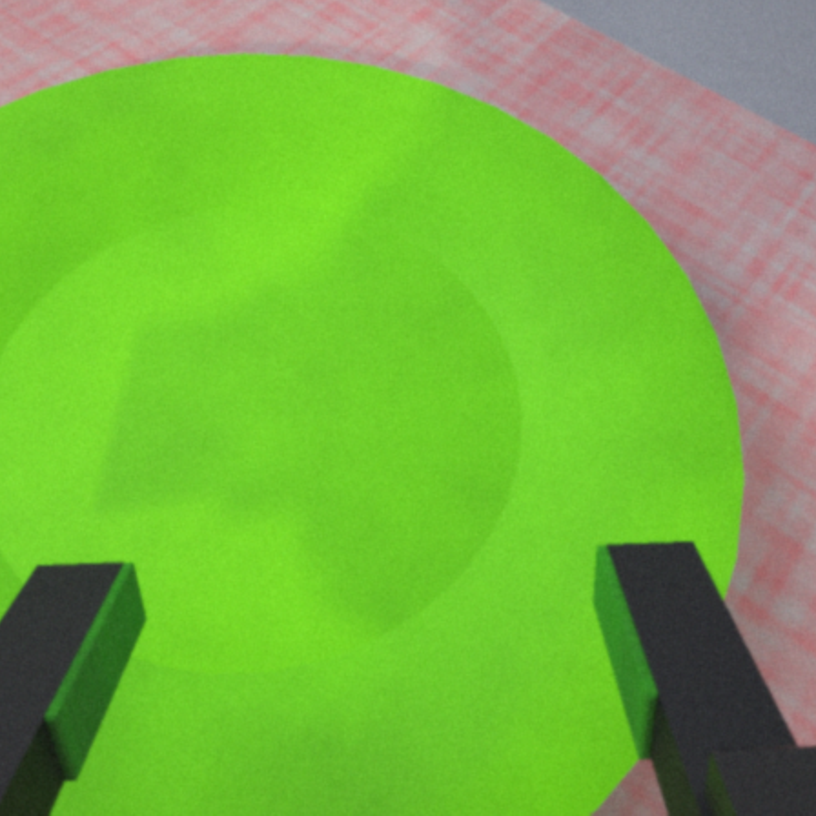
**Relative to where the hand is now, is the plate located at (277,434) left or right?**
left

**Quick one: in the hand's frame, is the point at (279,623) up or down from the tool line, and how far, in inches?**
1.0 in down

**Which way, and how far, should the hand shift sideways to be centered on the point at (279,623), in inches?**
0.7 in to the left

**Euclidean distance, fingertips → the point at (394,432), in inches?**
2.1 in

**Robot self-check: advance 1.4 in in gripper direction; still short of the plate located at (277,434)? Write 1 for yes and 0 for no.**
1

